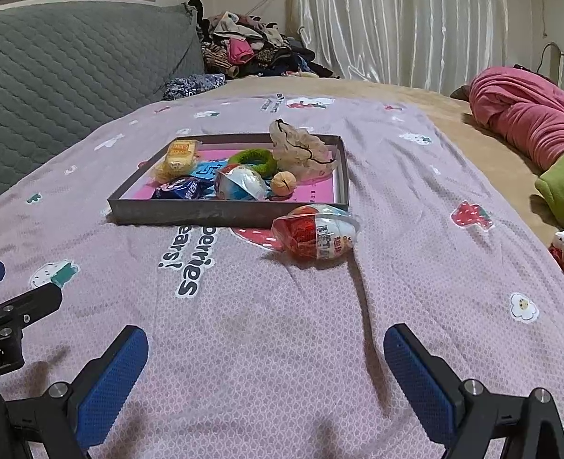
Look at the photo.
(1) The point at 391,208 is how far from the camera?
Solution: Approximately 32.8 centimetres.
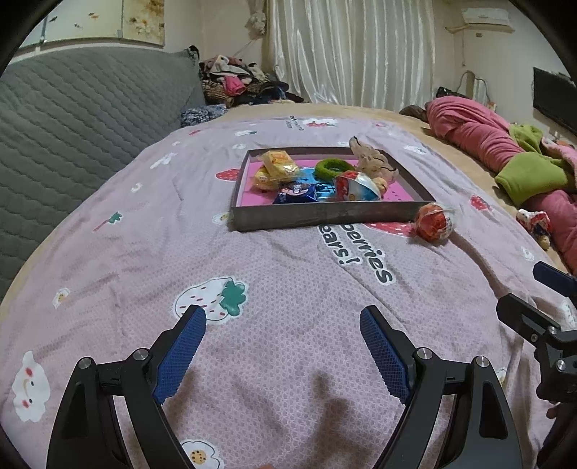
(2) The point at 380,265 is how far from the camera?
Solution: Approximately 22.4 centimetres.
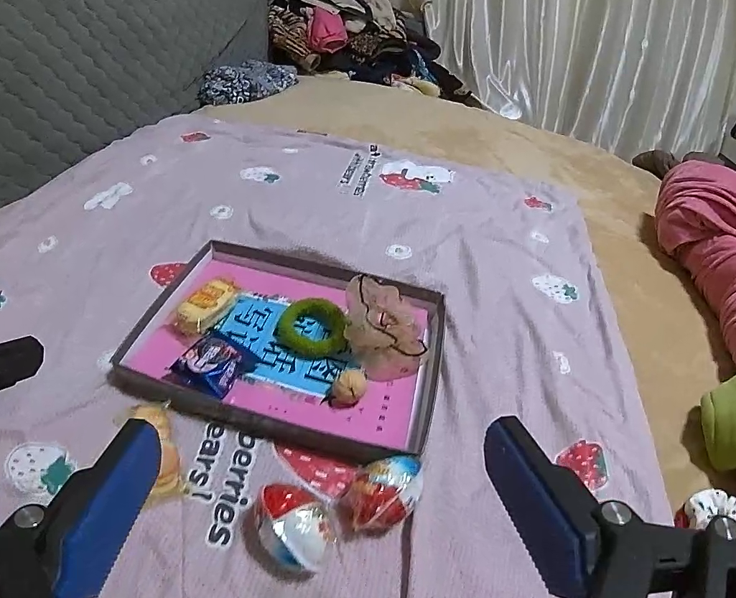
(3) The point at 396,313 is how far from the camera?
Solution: Approximately 45.5 centimetres.
